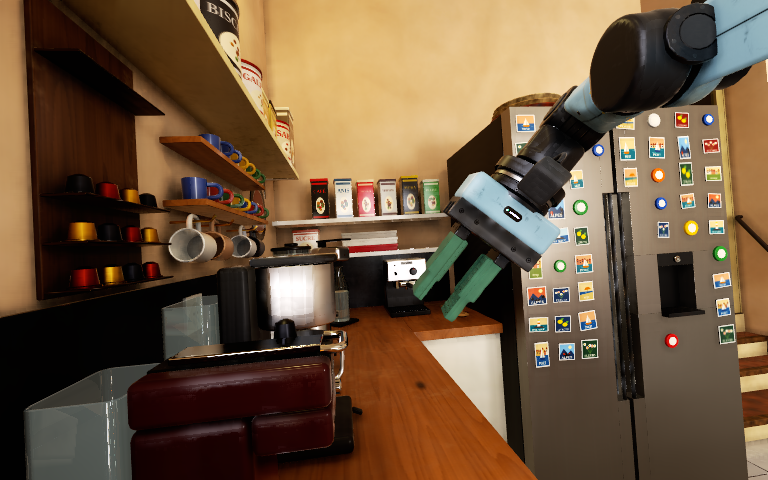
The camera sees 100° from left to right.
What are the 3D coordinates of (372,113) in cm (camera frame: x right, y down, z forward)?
(-6.9, -75.6, 194.0)

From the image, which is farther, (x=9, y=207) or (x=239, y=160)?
(x=239, y=160)

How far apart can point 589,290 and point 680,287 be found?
1.547ft

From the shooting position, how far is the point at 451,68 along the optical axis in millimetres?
2010

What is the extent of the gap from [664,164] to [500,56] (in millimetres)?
1209

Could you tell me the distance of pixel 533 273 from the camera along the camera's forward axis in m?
1.206

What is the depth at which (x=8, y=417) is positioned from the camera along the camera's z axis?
34.1cm

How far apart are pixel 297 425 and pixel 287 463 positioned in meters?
0.297

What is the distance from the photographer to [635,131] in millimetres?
1281

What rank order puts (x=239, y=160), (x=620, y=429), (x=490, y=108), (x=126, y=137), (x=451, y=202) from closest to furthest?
1. (x=451, y=202)
2. (x=126, y=137)
3. (x=239, y=160)
4. (x=620, y=429)
5. (x=490, y=108)

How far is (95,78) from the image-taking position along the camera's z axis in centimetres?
46.7

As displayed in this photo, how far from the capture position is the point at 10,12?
0.382 metres

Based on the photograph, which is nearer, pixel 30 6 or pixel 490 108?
pixel 30 6

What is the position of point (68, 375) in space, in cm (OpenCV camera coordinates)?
(-40.5, 17.4, 41.7)

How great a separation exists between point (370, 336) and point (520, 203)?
1.069 m

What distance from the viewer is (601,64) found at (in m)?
0.219

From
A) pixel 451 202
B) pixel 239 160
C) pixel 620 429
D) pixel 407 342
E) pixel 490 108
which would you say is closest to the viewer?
pixel 451 202

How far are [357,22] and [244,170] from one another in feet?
4.647

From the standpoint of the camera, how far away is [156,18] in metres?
0.496

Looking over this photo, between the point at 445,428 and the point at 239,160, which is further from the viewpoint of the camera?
the point at 239,160

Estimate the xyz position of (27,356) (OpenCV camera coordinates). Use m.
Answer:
(-0.401, 0.131, 0.365)

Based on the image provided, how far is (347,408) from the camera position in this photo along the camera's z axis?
0.650m

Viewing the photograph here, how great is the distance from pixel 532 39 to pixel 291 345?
8.072 feet
